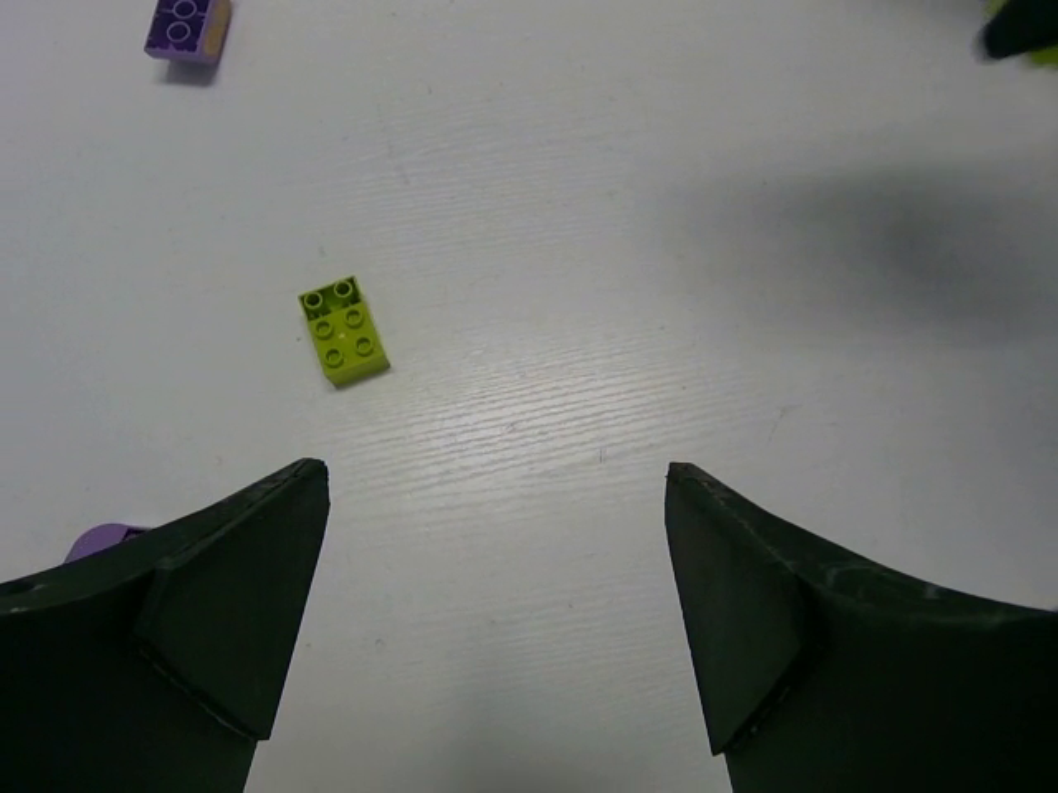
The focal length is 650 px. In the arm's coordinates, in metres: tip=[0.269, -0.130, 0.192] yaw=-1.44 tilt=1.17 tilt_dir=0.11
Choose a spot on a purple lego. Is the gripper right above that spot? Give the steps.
Purple lego: at (189, 28)
Going straight down, the gripper lands at: (491, 540)
Gap right in the image ≈ -0.179 m
Gap up in the image ≈ 0.284 m
Image right, in the arm's axes = (cos(yaw), sin(yaw)) = (cos(-1.44), sin(-1.44)) = (0.130, -0.991)
Image up, in the arm's axes = (-sin(yaw), cos(yaw)) = (0.991, 0.130)
Move = gap right × image right + gap up × image up = -0.179 × (0.130, -0.991) + 0.284 × (0.991, 0.130) = (0.258, 0.214) m
Target = tip + move = (0.269, -0.130) + (0.258, 0.214) = (0.527, 0.084) m
Length of the move = √(0.258² + 0.214²) = 0.335 m
Lined up (within 0.02 m)? 0.335 ≥ 0.02, so no
